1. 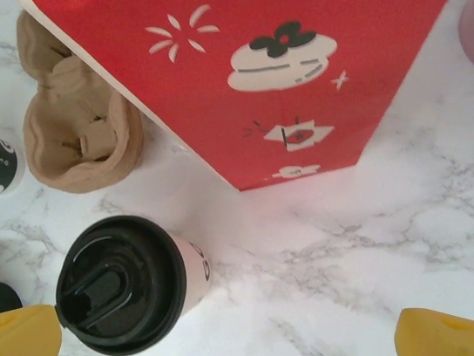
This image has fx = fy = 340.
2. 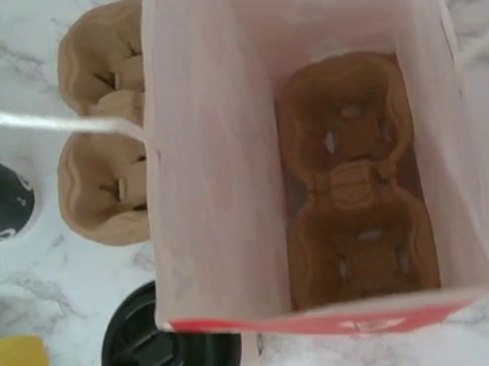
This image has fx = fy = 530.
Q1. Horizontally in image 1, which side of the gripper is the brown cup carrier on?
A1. left

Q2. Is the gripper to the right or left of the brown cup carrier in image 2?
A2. left

